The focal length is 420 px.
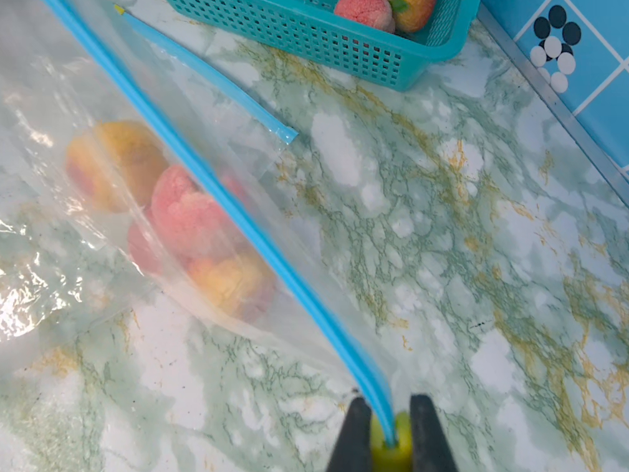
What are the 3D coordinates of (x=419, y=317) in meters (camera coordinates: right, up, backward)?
(0.099, -0.067, -0.379)

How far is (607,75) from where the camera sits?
394 millimetres

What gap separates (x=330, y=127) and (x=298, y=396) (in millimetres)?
240

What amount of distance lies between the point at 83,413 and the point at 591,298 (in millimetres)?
446

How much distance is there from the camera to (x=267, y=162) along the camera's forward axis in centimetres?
42.0

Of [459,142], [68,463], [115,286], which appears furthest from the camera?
[459,142]

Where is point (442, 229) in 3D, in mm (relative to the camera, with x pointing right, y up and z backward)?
(130, 7, -403)

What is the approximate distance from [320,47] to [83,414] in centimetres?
35.3

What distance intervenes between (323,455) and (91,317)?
0.699ft

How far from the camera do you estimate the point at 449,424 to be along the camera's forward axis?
1.165ft

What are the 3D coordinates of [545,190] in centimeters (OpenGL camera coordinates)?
(25.0, 4.5, -41.7)

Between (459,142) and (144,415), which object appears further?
(459,142)

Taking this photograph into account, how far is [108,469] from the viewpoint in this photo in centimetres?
34.9

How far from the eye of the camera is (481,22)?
19.00 inches

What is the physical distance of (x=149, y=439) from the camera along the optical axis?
1.162 feet

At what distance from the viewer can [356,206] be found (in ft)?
1.34

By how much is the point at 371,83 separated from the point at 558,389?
33.6 centimetres

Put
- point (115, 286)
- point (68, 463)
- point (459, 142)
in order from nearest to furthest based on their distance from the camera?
point (68, 463), point (115, 286), point (459, 142)

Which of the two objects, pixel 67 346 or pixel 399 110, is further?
pixel 399 110

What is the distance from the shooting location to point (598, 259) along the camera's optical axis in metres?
0.40

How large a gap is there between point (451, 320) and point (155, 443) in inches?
9.96

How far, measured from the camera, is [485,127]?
0.44 metres

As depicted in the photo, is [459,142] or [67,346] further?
[459,142]
